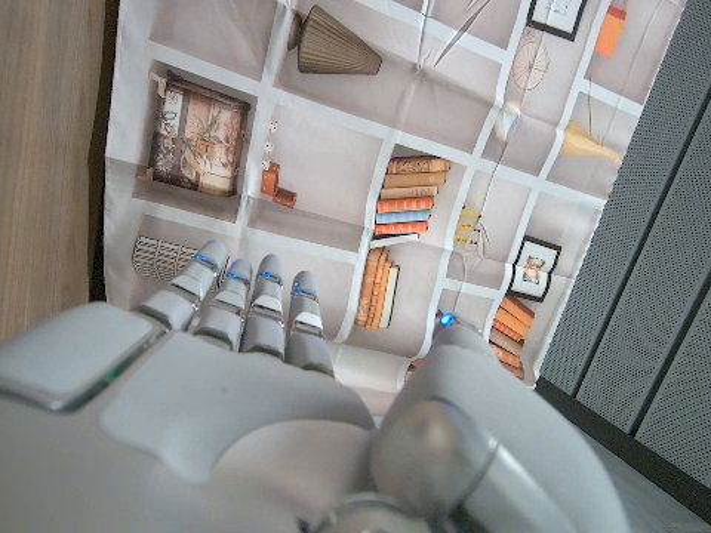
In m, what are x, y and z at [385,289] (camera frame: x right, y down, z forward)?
(0.047, 0.037, 0.568)

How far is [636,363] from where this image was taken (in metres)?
1.21

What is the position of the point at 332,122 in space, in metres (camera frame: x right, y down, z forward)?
(-0.038, -0.202, 0.502)

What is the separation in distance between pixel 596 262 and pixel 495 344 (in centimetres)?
89.7

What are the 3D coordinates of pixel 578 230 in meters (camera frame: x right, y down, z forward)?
(0.419, -0.063, 0.694)

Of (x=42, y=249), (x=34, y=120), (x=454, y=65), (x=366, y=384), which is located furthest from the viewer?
(x=366, y=384)

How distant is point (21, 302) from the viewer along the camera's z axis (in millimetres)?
299

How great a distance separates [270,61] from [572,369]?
146.9cm

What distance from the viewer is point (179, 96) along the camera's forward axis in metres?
0.42

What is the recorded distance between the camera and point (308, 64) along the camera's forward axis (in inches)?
18.35

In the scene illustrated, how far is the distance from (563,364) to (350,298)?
48.71 inches

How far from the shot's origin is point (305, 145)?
19.55 inches

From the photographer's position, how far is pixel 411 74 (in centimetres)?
51.3

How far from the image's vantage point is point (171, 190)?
0.43 metres

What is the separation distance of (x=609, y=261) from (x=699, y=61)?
59.4cm

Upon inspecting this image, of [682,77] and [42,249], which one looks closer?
[42,249]

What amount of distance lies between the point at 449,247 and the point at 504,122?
0.677ft

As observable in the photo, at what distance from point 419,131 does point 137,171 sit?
425 millimetres

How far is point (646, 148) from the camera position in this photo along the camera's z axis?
4.082ft

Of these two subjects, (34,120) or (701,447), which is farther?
(701,447)

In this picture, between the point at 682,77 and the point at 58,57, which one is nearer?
the point at 58,57

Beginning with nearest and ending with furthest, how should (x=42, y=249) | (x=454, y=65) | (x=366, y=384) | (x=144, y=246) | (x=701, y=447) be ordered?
(x=42, y=249)
(x=144, y=246)
(x=454, y=65)
(x=366, y=384)
(x=701, y=447)

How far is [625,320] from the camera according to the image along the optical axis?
4.096 feet
